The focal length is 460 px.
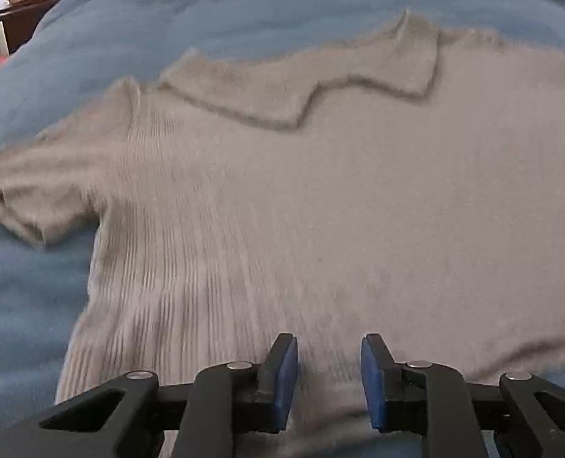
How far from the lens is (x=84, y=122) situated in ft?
1.167

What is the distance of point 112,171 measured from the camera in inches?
11.65

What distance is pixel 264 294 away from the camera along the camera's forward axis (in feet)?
0.652

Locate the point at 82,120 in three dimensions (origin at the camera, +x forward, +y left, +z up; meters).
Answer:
(0.359, 0.172, 0.093)

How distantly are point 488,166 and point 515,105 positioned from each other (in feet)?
0.322

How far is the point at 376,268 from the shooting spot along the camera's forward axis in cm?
20.8

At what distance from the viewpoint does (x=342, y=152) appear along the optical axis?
0.299m

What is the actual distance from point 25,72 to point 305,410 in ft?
1.782

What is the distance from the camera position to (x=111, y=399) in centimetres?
9.0

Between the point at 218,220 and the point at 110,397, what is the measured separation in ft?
0.536

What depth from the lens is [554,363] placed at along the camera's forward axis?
0.504ft

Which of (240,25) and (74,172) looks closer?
(74,172)

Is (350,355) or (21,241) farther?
(21,241)

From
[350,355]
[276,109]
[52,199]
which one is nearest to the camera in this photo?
[350,355]

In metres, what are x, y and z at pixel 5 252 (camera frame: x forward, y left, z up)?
(0.231, 0.162, -0.012)

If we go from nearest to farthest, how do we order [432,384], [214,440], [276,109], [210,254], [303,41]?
[214,440] → [432,384] → [210,254] → [276,109] → [303,41]

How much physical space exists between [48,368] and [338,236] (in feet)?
0.499

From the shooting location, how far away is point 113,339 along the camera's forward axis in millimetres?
174

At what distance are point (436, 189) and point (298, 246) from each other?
0.091 m

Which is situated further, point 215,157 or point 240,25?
point 240,25

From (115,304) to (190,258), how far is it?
45 mm

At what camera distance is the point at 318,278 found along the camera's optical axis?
8.10 inches

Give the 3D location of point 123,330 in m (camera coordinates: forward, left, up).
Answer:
(0.179, 0.067, -0.041)
